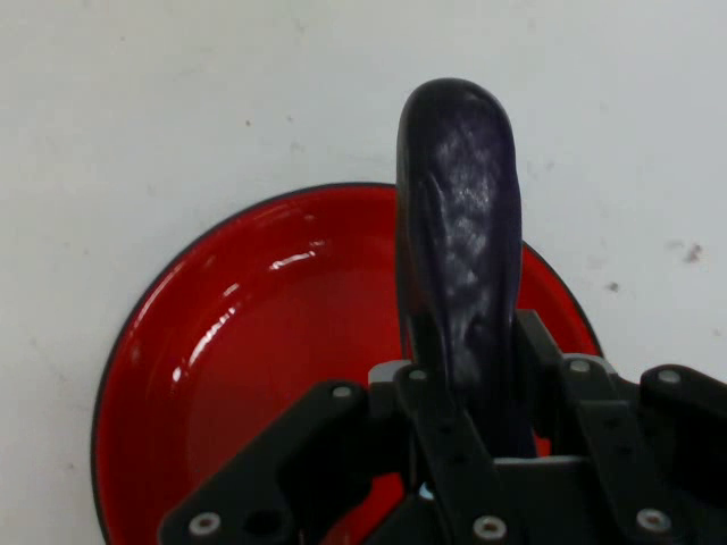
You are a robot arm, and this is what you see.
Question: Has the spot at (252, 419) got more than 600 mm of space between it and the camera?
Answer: No.

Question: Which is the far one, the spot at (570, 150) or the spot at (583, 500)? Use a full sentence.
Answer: Measured from the camera, the farther of the spot at (570, 150) and the spot at (583, 500) is the spot at (570, 150).

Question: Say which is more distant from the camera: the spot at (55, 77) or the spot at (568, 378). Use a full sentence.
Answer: Measured from the camera, the farther of the spot at (55, 77) and the spot at (568, 378) is the spot at (55, 77).

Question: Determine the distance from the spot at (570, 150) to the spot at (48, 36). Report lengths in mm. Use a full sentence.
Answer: In the real scene, the spot at (570, 150) and the spot at (48, 36) are separated by 331 mm, point to point.

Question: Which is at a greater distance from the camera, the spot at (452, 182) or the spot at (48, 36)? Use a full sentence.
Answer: In this photo, of the spot at (452, 182) and the spot at (48, 36), the more distant one is the spot at (48, 36).

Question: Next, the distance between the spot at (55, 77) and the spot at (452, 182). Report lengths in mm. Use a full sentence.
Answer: The estimated distance from the spot at (452, 182) to the spot at (55, 77) is 341 mm.

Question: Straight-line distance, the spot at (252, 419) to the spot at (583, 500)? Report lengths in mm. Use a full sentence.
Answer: The segment joining the spot at (252, 419) and the spot at (583, 500) has a length of 266 mm.

